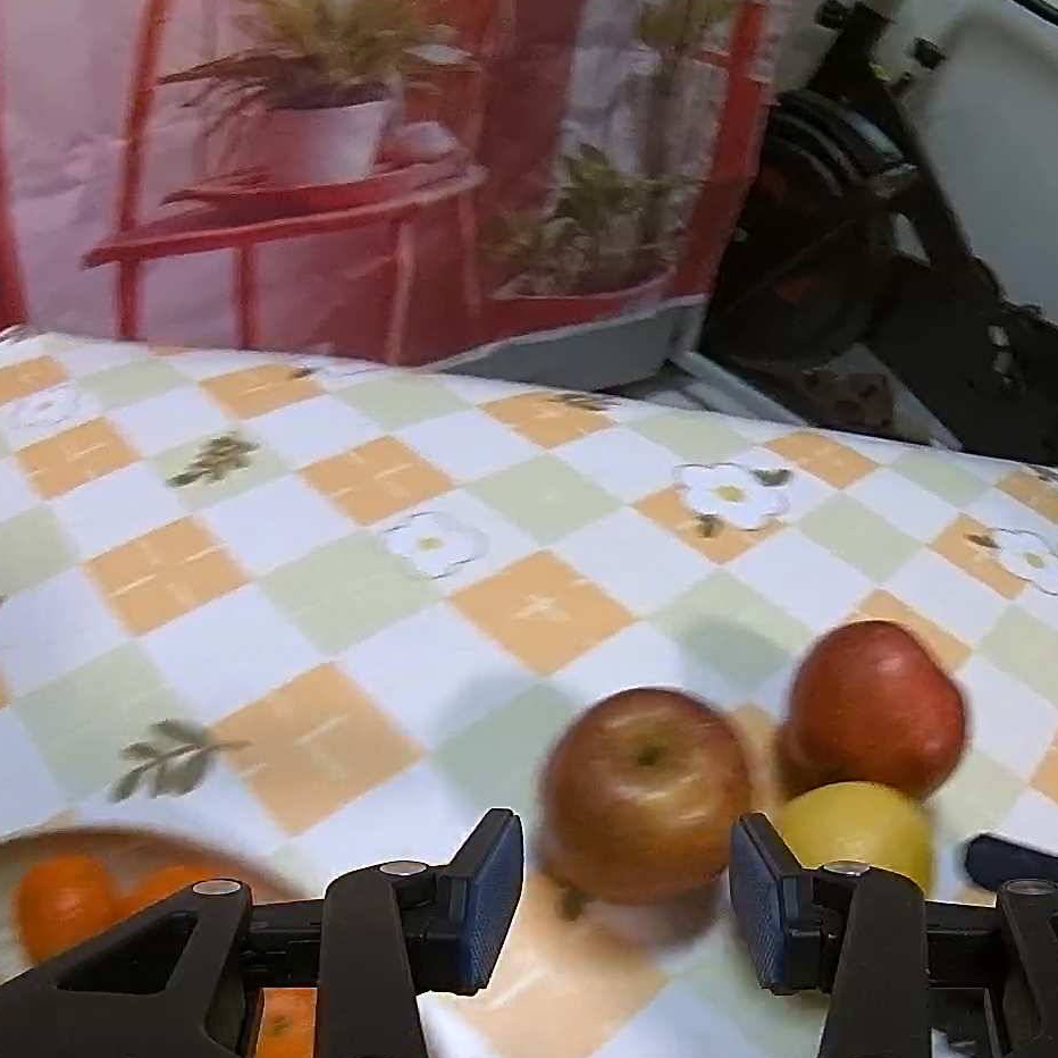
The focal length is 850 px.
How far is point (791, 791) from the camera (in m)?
0.301
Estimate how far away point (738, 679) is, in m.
0.336
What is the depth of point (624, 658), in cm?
33.2
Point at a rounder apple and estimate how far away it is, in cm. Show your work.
Location: (647, 783)
Opposite edges: (644, 688), (644, 903)
Size in pixels = 903 - 688 = 215 px
Actual size: about 6.2 cm
Distance from the camera = focal length * actual size / size in pixels = 850 * 6.2 / 215 = 24.5 cm
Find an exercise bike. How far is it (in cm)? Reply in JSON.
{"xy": [817, 276], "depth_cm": 127.5}
